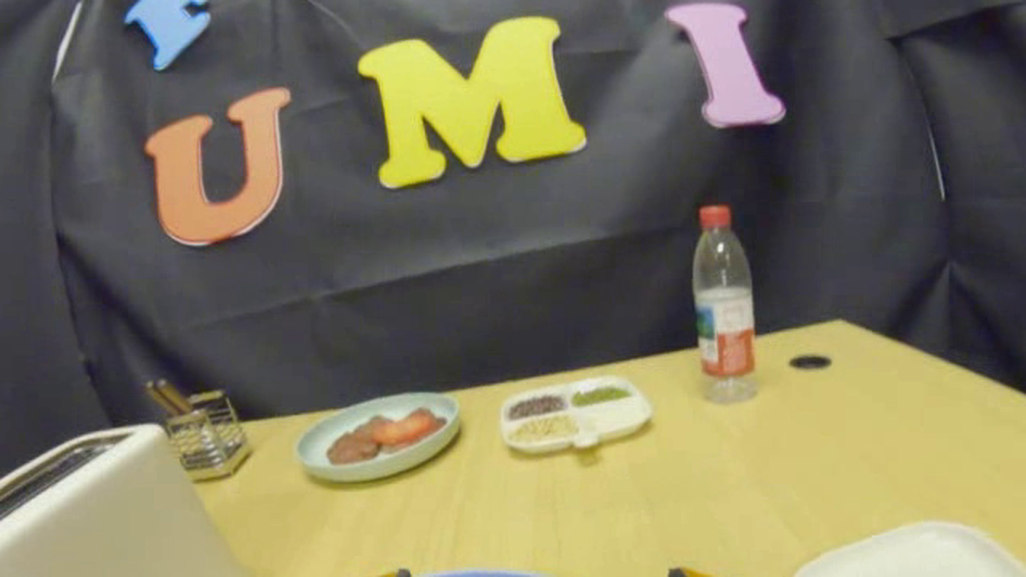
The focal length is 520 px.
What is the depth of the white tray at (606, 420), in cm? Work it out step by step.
Physical size ≈ 17.2 cm
Opposite edges: (500, 430), (648, 401)
Size in the image = √((648 - 500)² + (430 - 401)²) = 151 px
Depth = focal length × physical size / size in the image = 520 × 17.2 / 151 = 59.2 cm
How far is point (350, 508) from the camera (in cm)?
45.9
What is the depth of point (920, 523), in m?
0.26
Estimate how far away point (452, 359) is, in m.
0.88
